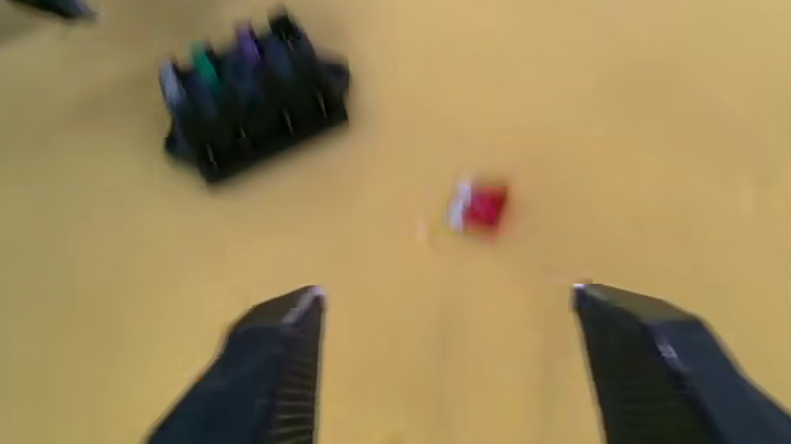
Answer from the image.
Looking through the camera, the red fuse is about 21cm away.
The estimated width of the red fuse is 2cm.
